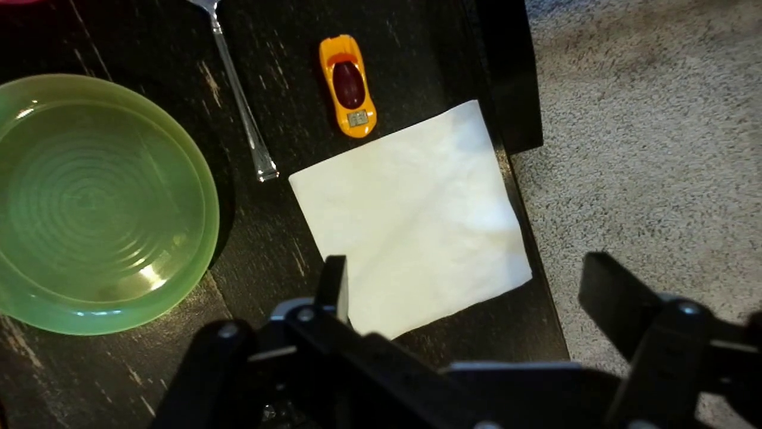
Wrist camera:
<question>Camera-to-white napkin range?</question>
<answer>0.365 metres from the camera.</answer>
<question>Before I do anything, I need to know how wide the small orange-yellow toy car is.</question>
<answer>Around 0.027 metres across.</answer>
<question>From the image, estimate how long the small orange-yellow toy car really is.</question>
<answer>Looks like 0.073 metres.</answer>
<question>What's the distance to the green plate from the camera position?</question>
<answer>Close to 0.327 metres.</answer>
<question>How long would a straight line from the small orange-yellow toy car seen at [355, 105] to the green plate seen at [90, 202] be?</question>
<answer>Somewhere around 0.212 metres.</answer>
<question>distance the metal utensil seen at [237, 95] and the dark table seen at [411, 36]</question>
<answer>I get 0.139 metres.</answer>
